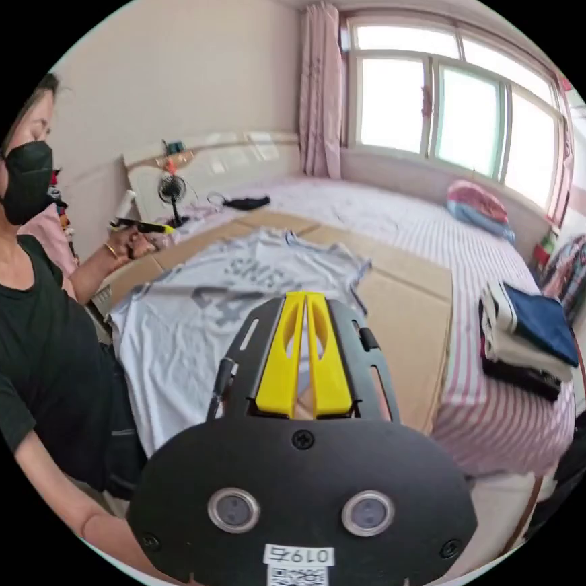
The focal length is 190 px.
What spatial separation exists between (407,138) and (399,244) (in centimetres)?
218.8

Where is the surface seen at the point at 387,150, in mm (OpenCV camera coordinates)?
(1242, -1944, 1937)

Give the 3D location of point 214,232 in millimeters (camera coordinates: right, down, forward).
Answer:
(-469, -357, 1043)

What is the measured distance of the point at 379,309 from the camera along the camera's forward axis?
53.3cm

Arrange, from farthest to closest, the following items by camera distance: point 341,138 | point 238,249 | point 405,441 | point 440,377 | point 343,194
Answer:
point 341,138 → point 343,194 → point 238,249 → point 440,377 → point 405,441

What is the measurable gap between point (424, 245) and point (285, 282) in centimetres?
84.3

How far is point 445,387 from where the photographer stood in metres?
0.34

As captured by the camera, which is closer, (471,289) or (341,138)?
(471,289)

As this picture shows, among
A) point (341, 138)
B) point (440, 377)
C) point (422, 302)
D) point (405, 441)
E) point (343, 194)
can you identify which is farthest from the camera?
point (341, 138)

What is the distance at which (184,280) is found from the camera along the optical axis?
67.8 centimetres

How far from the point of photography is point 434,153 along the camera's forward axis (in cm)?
159.4

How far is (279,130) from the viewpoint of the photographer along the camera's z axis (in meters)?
1.95

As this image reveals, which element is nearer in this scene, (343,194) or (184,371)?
(184,371)

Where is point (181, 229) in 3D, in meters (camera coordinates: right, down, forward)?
(-0.760, -0.425, 1.123)

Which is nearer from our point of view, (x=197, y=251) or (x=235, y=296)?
(x=235, y=296)

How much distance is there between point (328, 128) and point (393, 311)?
2.61 meters

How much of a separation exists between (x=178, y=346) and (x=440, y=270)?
1022 millimetres

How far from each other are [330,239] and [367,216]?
57.5 cm

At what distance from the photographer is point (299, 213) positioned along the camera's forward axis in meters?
1.25

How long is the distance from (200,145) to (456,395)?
7.915 feet

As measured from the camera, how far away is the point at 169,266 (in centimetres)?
78.7

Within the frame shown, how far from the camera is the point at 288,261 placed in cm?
73.5

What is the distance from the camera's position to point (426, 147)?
1.62m
